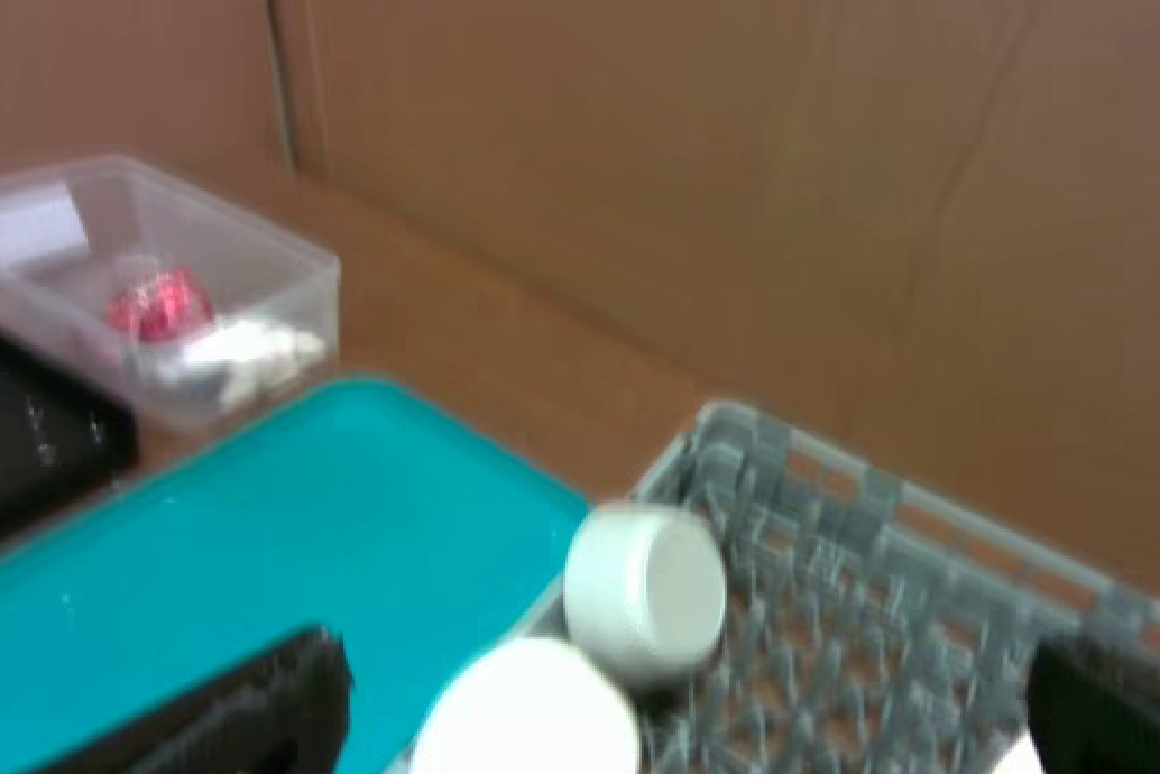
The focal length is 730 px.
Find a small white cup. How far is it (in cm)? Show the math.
Location: (645, 579)
Edges: (645, 505), (645, 687)
Size in pixels = 687 - 505 = 182 px
Real size ~ 10.6 cm
Distance from the camera = focal length * real size / size in pixels = 730 * 10.6 / 182 = 42.5 cm
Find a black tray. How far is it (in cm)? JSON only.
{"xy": [52, 429], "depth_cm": 57.2}
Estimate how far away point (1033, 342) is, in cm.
58.8
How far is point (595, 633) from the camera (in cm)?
41.5
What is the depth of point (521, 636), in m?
0.400
